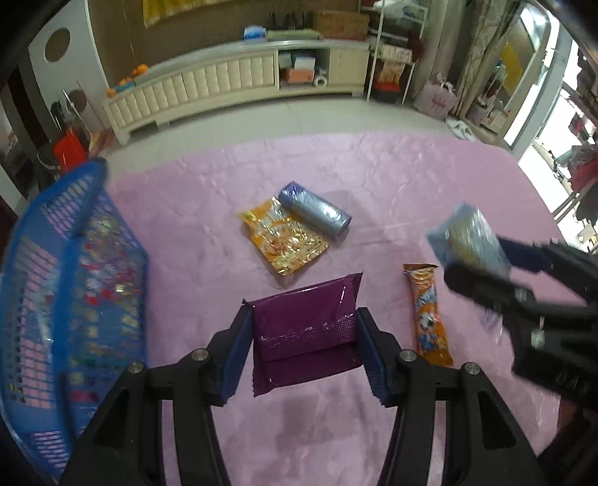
Measure the width of the blue-grey tube from the image. [cm] Answer in a sentence. A gripper closing on the blue-grey tube needs an opening of about 3.1 centimetres.
I'm trying to figure out if the orange stick packet at (428, 310) or the orange-gold packet at (286, 243) is closer to the camera. Which? Answer in a sentence. Of the two, the orange stick packet at (428, 310) and the orange-gold packet at (286, 243), the one nearest the camera is the orange stick packet.
I want to know how far the blue-grey tube is from the camera. [cm] Answer in a sentence. The distance from the camera to the blue-grey tube is 22.5 centimetres.
Depth of the purple snack packet at (305, 329) from the viewer (cm)? Answer in a sentence. Along the camera's viewing axis, the purple snack packet at (305, 329) is 10.4 centimetres out.
